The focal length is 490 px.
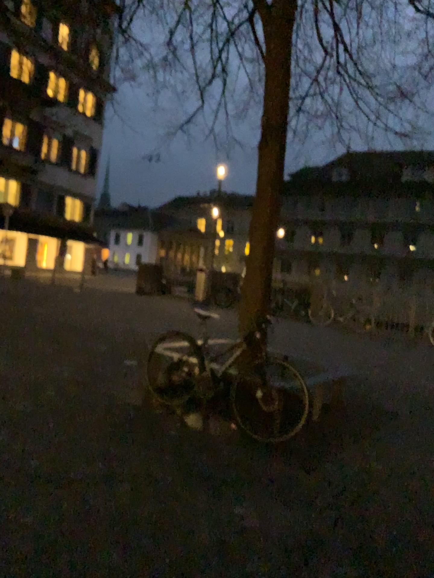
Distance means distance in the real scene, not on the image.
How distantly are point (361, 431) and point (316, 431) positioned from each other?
48 cm

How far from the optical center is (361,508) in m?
2.93

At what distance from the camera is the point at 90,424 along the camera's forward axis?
144 inches

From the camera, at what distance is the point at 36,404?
3936 mm

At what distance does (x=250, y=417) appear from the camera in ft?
14.5

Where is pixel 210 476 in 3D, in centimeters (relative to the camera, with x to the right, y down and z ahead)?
(-4, 123, 308)

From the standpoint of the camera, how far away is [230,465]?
10.9 feet

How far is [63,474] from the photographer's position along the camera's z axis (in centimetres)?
285

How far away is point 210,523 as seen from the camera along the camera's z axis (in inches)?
98.3

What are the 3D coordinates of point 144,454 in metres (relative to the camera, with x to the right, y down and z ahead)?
(-0.48, 1.15, 3.28)

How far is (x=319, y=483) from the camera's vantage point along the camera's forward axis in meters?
3.21

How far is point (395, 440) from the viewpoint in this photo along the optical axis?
14.3 feet

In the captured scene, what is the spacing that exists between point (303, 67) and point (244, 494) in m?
3.15

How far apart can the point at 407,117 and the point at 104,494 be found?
153 inches

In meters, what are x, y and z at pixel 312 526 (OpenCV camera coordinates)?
(0.52, 1.32, 2.63)
